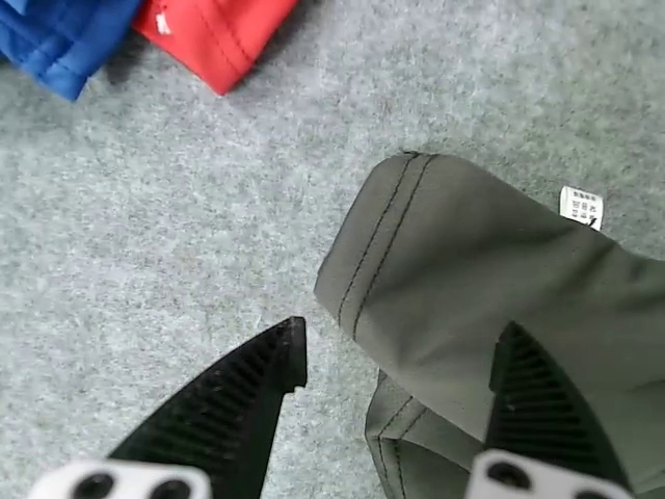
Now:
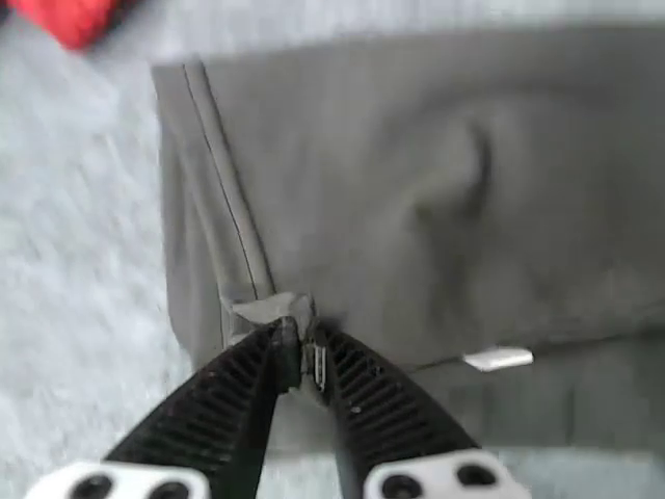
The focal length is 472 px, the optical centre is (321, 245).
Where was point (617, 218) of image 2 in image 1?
out of view
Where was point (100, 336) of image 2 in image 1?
hidden
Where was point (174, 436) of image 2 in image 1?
on the gripper
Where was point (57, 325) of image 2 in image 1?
hidden
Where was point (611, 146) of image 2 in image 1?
out of view
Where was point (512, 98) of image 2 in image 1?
out of view
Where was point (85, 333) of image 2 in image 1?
hidden
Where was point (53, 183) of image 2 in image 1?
[188, 229]
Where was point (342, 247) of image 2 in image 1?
hidden
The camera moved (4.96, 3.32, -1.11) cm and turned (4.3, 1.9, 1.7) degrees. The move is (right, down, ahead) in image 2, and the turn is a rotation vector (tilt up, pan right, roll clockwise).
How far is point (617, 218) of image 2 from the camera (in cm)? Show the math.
Match in image 1: out of view, so can't triangulate
Depth by eye ≈ 17.2 cm
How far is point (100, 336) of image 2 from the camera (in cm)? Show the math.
Match in image 1: hidden, so can't triangulate
Depth by eye ≈ 19.6 cm
